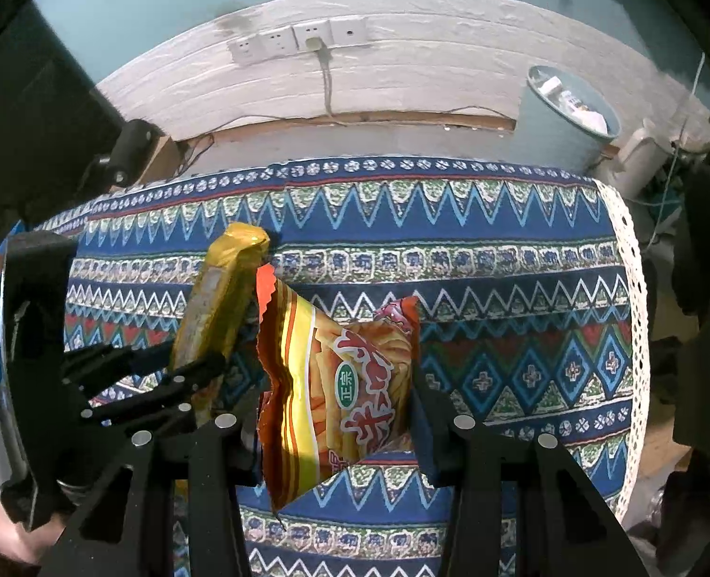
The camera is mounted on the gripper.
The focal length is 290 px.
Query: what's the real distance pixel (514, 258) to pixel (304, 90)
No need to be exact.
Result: approx. 72 centimetres
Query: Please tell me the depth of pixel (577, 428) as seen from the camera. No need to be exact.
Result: approx. 14 centimetres
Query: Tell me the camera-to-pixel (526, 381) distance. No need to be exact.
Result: approx. 17 centimetres
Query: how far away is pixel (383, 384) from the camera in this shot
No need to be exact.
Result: approx. 10 centimetres
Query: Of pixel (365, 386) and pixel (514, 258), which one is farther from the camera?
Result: pixel (514, 258)
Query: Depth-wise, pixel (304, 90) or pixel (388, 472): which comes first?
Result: pixel (388, 472)
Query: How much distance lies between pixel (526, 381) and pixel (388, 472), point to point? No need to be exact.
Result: approx. 11 centimetres
